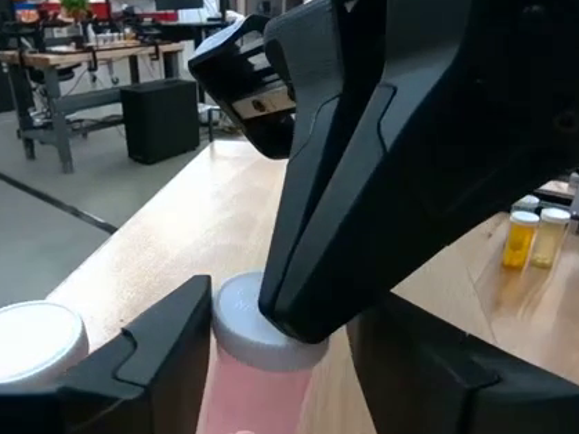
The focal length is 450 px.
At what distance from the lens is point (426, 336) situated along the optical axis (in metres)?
0.075

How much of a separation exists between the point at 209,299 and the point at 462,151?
0.060 metres

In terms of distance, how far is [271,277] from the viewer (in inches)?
3.60

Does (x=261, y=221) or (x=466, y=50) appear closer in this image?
(x=466, y=50)

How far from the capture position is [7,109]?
4296mm

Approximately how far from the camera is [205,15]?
165.39 inches

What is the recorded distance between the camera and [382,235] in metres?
0.089

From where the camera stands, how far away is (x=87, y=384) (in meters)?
0.054

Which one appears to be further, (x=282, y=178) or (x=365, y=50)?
(x=282, y=178)

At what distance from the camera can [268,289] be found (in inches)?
3.55

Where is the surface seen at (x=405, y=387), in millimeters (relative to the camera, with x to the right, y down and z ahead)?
(19, 29, 77)

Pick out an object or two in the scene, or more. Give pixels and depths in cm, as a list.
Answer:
- pink bottle (250, 397): 9.1 cm
- shelf (147, 245): 24.7 cm

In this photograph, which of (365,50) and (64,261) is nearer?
(365,50)

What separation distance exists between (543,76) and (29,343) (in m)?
0.116

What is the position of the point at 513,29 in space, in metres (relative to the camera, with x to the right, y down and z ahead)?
(0.043, -0.036, 0.090)

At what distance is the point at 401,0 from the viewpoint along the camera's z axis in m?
0.095

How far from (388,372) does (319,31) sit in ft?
0.271

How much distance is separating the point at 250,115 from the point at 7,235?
2.596 m
